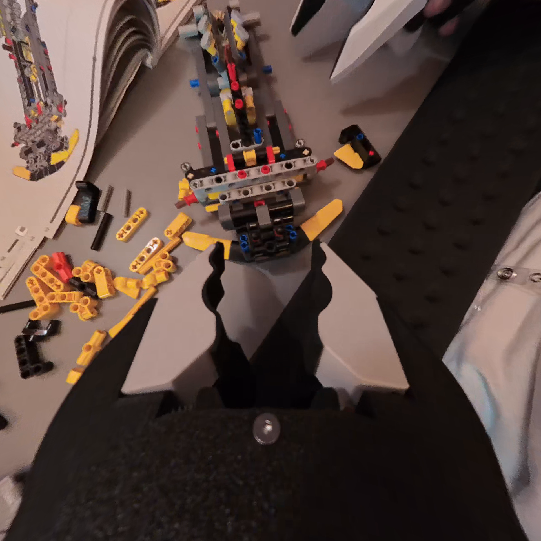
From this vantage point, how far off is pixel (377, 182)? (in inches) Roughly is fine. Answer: 7 inches
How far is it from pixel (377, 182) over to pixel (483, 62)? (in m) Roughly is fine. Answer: 0.13 meters
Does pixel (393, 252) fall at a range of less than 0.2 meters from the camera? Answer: Yes
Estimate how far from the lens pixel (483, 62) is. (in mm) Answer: 181 millimeters
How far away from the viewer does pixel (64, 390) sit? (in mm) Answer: 162 millimeters
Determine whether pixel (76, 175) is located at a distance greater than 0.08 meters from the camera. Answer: Yes
